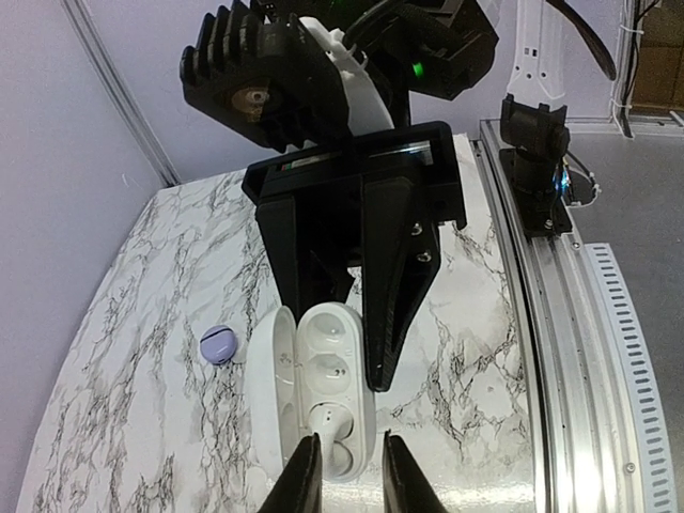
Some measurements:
### If the gripper stays put, does the white charging case seen at <305, 366> need to shift left to align with it? True or false?
False.

### Does a forward move of 6 centimeters take the gripper's fingertips past the white charging case seen at <305, 366>? True or false?
True.

